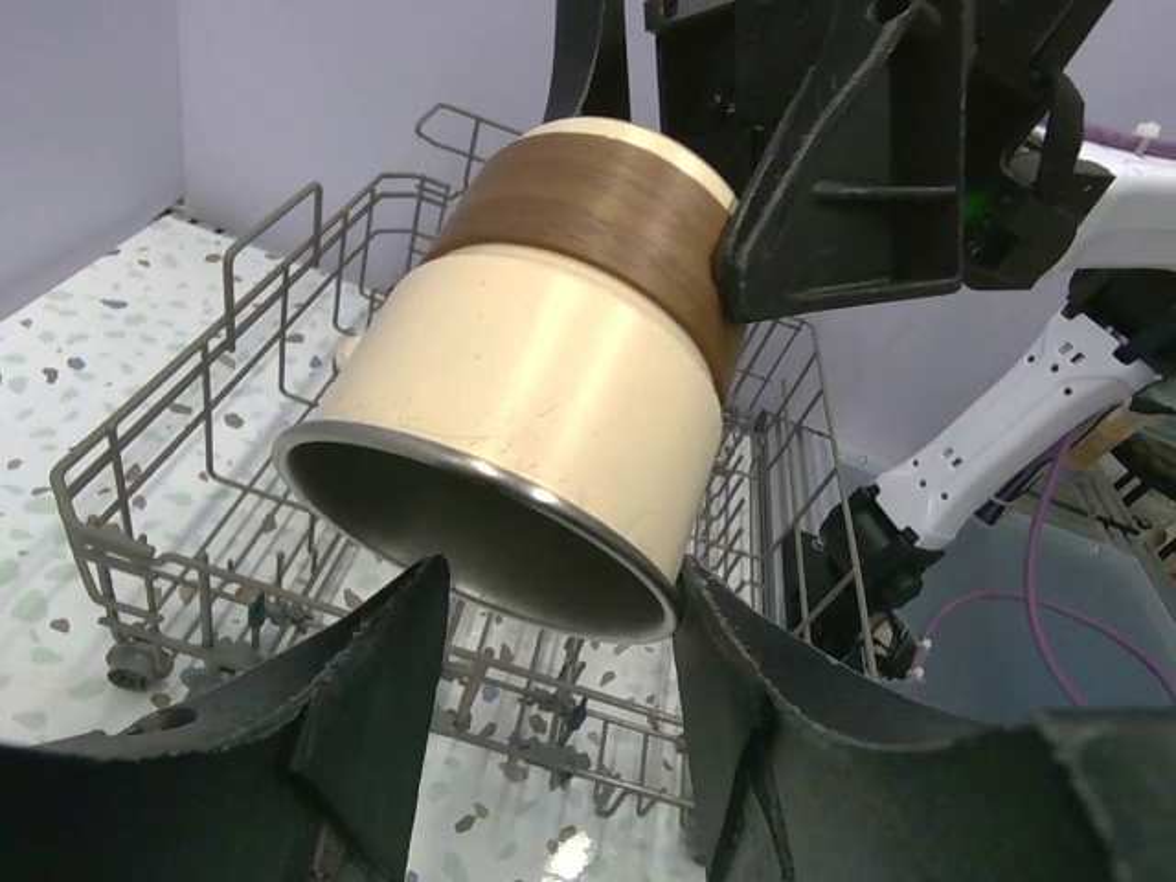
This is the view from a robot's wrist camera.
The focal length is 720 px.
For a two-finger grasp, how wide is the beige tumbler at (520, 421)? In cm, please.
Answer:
6.2
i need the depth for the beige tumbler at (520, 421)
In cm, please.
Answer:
10.4
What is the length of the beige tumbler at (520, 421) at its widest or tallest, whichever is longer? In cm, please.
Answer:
10.1
